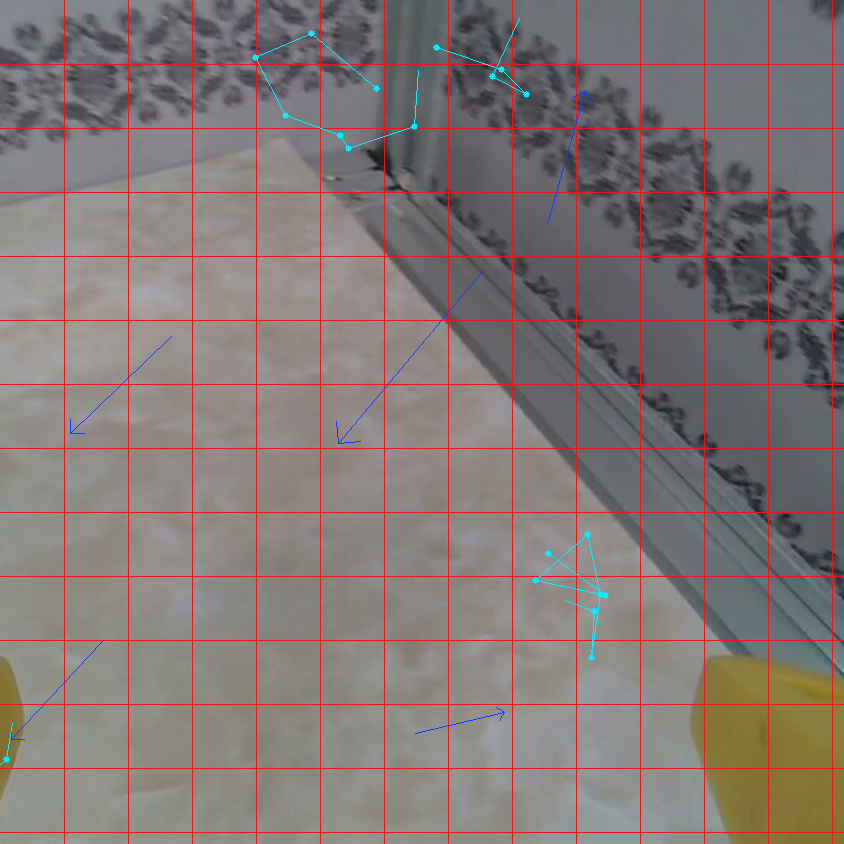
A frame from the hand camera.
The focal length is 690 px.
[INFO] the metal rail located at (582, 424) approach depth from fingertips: 10.6 in
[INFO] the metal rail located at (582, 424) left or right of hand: Right
